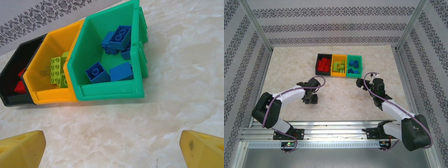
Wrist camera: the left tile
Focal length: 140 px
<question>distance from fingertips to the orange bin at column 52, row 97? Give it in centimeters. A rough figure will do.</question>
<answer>22</answer>
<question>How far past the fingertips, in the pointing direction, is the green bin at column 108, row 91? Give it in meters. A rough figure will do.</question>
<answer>0.13</answer>
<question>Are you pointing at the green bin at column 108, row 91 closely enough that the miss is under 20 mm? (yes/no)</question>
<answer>No</answer>
